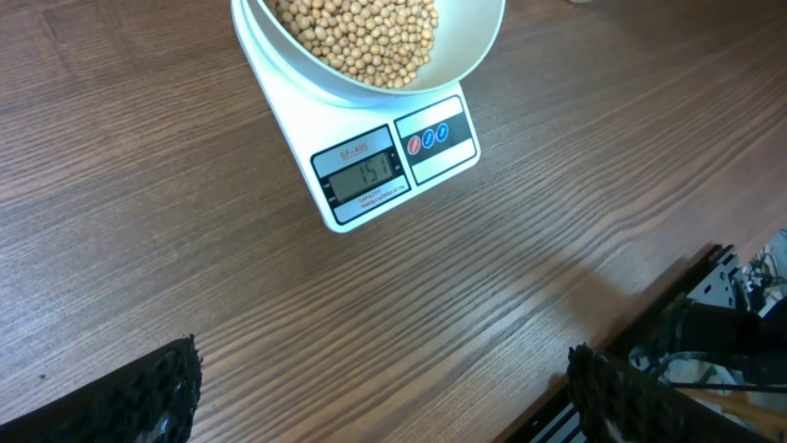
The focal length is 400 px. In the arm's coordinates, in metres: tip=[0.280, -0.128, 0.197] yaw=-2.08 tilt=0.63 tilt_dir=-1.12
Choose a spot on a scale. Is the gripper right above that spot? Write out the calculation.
Scale: at (381, 148)
Where the gripper would land: (281, 280)
Offset right in the image ≈ 0.069 m
Offset up in the image ≈ 0.099 m
Image right, in the arm's axes = (cos(yaw), sin(yaw)) = (cos(-2.08), sin(-2.08)) = (-0.487, -0.873)
Image up, in the arm's axes = (-sin(yaw), cos(yaw)) = (0.873, -0.487)
Move = offset right × image right + offset up × image up = 0.069 × (-0.487, -0.873) + 0.099 × (0.873, -0.487) = (0.053, -0.108) m
Goal = tip + move = (0.280, -0.128) + (0.053, -0.108) = (0.333, -0.236) m
Length of the move = √(0.053² + (-0.108)²) = 0.120 m
Lined up (within 0.02 m)? 0.120 ≥ 0.02, so no
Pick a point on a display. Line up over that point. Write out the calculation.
Display: at (370, 172)
Where the gripper would land: (281, 280)
Offset right in the image ≈ 0.062 m
Offset up in the image ≈ 0.080 m
Image right, in the arm's axes = (cos(yaw), sin(yaw)) = (cos(-2.08), sin(-2.08)) = (-0.487, -0.873)
Image up, in the arm's axes = (-sin(yaw), cos(yaw)) = (0.873, -0.487)
Move = offset right × image right + offset up × image up = 0.062 × (-0.487, -0.873) + 0.080 × (0.873, -0.487) = (0.040, -0.093) m
Goal = tip + move = (0.280, -0.128) + (0.040, -0.093) = (0.320, -0.221) m
Length of the move = √(0.040² + (-0.093)²) = 0.101 m
Lined up already (within 0.02 m)? 0.101 ≥ 0.02, so no
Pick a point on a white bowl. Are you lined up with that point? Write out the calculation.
White bowl: at (471, 17)
Where the gripper would land: (281, 280)
Offset right in the image ≈ 0.113 m
Offset up in the image ≈ 0.182 m
Image right, in the arm's axes = (cos(yaw), sin(yaw)) = (cos(-2.08), sin(-2.08)) = (-0.487, -0.873)
Image up, in the arm's axes = (-sin(yaw), cos(yaw)) = (0.873, -0.487)
Move = offset right × image right + offset up × image up = 0.113 × (-0.487, -0.873) + 0.182 × (0.873, -0.487) = (0.104, -0.187) m
Goal = tip + move = (0.280, -0.128) + (0.104, -0.187) = (0.384, -0.315) m
Length of the move = √(0.104² + (-0.187)²) = 0.214 m
Lined up (within 0.02 m)? 0.214 ≥ 0.02, so no
